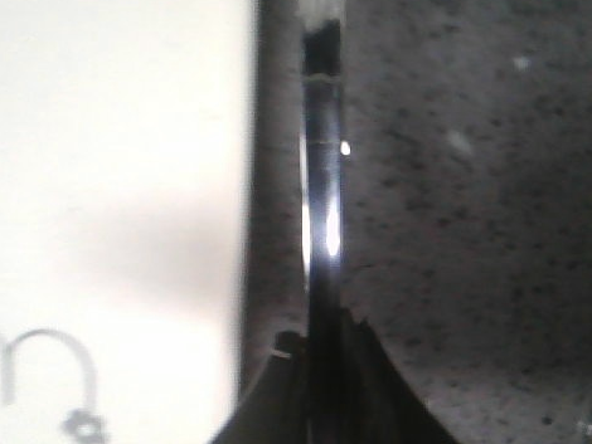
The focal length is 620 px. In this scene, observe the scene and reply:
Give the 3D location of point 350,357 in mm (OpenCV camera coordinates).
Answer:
(9, 22, 100)

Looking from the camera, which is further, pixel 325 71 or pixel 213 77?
pixel 213 77

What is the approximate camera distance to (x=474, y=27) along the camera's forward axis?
13.7 centimetres

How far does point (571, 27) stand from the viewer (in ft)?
0.45

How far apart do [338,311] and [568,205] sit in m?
0.07

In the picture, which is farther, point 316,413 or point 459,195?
point 459,195

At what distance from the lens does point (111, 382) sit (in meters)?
0.17

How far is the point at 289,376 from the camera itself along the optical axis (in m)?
0.09

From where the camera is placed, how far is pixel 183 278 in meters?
0.16

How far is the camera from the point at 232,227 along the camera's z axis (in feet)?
0.50

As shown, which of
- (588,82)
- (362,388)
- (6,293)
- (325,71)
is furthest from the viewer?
(6,293)

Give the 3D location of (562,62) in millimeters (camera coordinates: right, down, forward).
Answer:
(60, -36, 138)

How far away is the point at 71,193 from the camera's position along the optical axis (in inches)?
6.07

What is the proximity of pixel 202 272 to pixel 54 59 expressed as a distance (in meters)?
0.06

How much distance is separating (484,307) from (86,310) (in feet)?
0.33

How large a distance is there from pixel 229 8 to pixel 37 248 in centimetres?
7.6

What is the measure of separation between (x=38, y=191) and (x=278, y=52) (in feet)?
0.22

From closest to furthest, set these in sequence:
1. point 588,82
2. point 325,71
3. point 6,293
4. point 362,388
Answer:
point 362,388 → point 325,71 → point 588,82 → point 6,293

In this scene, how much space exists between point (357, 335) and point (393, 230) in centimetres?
4.5

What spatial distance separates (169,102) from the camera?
5.76 inches

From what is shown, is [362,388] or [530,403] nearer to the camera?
[362,388]

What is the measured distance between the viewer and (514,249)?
0.487 feet

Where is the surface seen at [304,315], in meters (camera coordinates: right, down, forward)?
(0.002, 0.024, 0.157)
